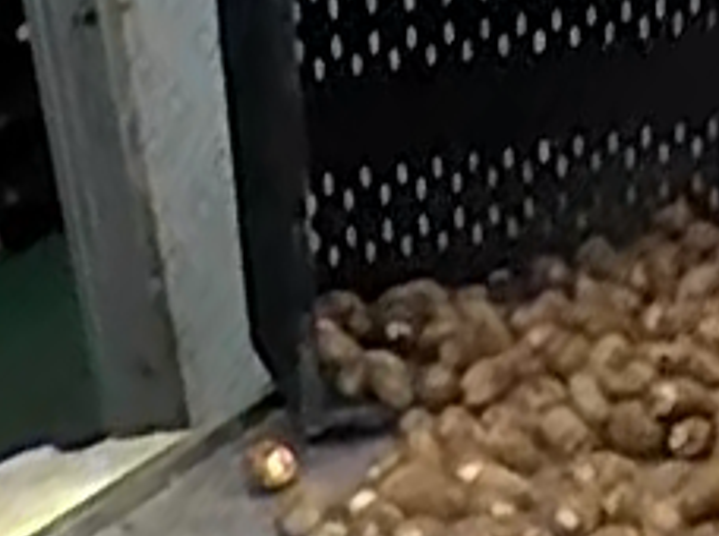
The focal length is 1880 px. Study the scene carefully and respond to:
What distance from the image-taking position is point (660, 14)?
167.1cm

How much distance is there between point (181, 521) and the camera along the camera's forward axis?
4.651ft

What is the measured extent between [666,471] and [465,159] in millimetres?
439

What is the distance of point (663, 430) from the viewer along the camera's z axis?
4.563 ft

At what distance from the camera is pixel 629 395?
143.0 centimetres

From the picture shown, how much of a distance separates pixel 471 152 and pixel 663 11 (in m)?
0.21

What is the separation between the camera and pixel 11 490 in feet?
5.51

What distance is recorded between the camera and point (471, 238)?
5.546 ft

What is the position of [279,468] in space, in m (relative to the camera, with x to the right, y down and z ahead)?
(-0.062, 0.154, 1.447)

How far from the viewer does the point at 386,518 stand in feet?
4.34

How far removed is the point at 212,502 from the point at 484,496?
23.1 centimetres

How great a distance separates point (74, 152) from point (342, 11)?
90.9cm

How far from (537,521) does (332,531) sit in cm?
15.0

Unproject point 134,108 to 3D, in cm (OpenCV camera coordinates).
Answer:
(-28.0, -19.8, 239.4)

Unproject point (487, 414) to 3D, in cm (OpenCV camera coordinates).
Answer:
(9.9, 11.4, 146.2)

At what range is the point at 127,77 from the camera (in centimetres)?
238.2

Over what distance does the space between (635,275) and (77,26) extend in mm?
995

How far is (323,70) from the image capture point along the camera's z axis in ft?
5.29
